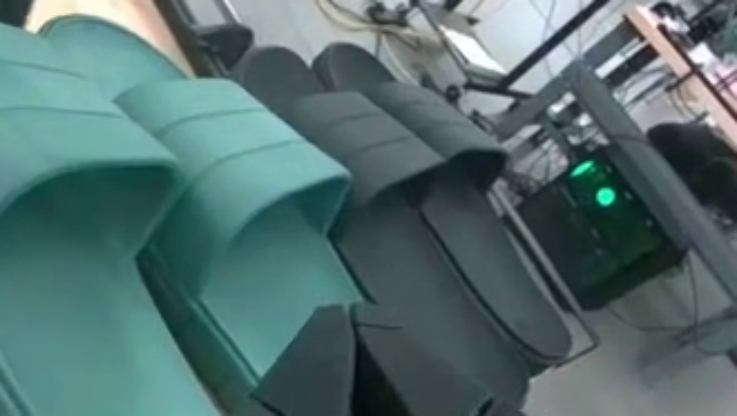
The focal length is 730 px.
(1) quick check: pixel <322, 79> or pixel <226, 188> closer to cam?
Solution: Pixel <226, 188>
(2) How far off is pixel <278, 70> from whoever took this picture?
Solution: About 41.4cm
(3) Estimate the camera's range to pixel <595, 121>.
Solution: About 296.5cm
